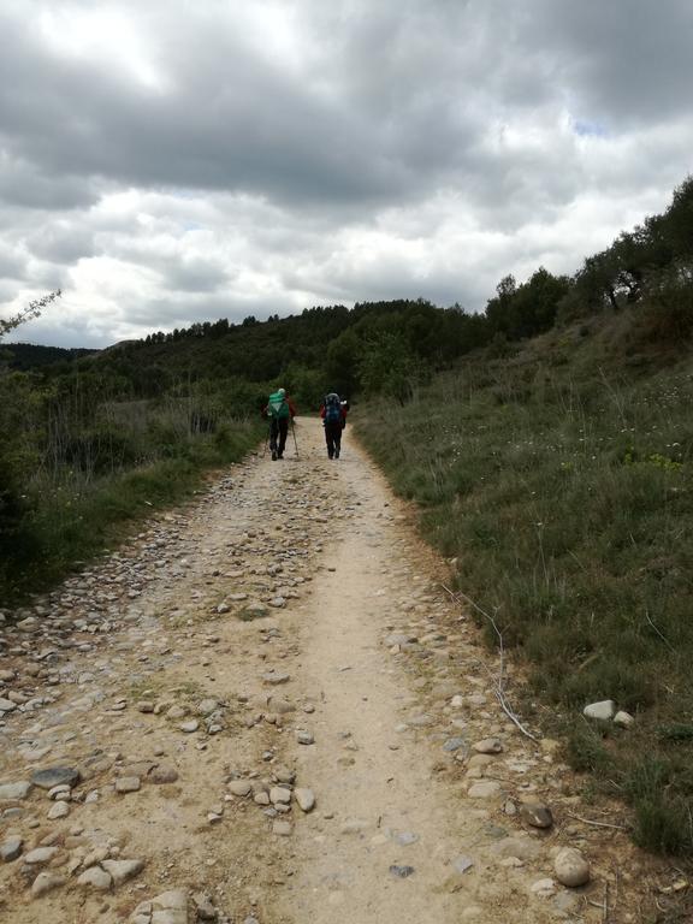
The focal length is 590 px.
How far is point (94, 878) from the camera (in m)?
2.805
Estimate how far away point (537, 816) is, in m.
3.160
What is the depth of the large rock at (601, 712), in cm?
378.7
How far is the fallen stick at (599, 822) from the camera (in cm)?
303.9
